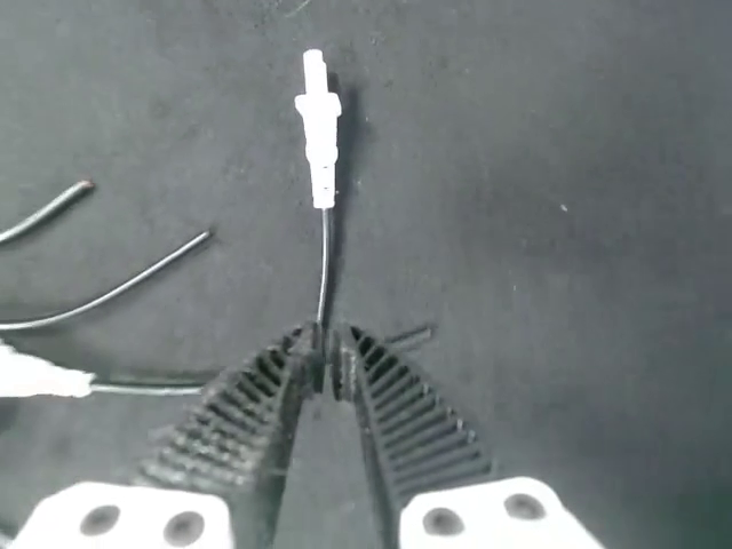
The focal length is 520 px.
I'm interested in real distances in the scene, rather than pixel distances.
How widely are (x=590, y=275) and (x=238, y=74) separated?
15.0 cm

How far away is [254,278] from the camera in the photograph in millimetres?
199

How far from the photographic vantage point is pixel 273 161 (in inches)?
7.70

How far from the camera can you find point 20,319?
204 millimetres

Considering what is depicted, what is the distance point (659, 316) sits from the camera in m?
0.19

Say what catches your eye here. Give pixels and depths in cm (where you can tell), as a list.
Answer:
- plug [317, 120]: 18.5 cm
- thin black cord [324, 263]

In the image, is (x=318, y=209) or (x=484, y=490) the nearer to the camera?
(x=484, y=490)

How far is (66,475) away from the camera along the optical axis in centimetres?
20.7

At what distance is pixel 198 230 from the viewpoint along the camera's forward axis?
199 millimetres

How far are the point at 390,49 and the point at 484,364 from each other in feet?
0.40

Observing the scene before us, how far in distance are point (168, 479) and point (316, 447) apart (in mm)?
126

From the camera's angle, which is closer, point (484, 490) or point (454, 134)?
point (484, 490)

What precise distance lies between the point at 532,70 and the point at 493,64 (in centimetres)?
1.4

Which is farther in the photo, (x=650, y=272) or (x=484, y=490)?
(x=650, y=272)

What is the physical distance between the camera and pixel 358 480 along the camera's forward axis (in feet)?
0.66

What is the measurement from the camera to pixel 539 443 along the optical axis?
198 mm

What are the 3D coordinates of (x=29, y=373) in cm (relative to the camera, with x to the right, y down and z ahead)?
(-12.5, 4.0, 19.7)

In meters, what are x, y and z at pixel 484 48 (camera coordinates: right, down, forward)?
(0.045, -0.079, 0.190)
